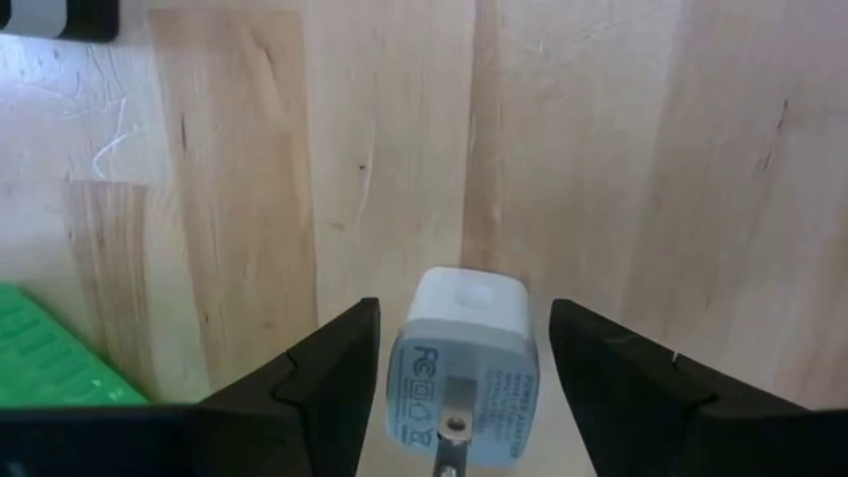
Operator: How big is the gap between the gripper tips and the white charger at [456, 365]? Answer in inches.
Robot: 0.7 in
